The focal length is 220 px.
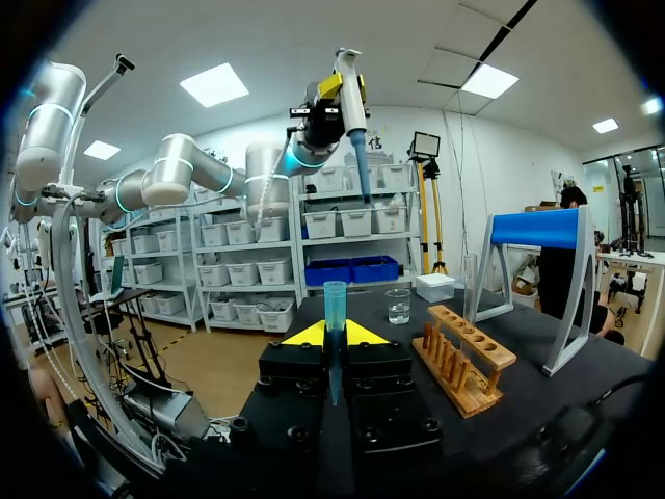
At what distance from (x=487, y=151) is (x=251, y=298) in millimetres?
3733

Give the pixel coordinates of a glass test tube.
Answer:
(470, 286)

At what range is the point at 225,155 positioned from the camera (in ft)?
8.22

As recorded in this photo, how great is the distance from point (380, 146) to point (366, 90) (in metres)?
0.72

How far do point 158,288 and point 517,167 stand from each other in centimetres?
544.1

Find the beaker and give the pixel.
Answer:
(397,304)

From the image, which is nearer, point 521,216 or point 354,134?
point 354,134

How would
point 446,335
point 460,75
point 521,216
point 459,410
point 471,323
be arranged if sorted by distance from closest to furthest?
point 459,410 < point 471,323 < point 521,216 < point 446,335 < point 460,75

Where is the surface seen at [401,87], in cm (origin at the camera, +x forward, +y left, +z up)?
(202.1, -75.8, 182.1)

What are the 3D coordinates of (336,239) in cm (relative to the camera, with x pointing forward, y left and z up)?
(195.5, 0.8, 3.1)

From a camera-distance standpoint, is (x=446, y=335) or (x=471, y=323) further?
(x=446, y=335)

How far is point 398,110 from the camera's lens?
8.027 ft

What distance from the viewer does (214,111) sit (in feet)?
6.82

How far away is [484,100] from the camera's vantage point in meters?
1.97

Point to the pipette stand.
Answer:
(550, 230)

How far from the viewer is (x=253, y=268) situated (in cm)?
207.2

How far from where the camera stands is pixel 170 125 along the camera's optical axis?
6.586 feet

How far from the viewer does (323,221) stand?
192.5cm

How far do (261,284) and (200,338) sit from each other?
979mm

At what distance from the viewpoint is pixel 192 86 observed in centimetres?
141.9
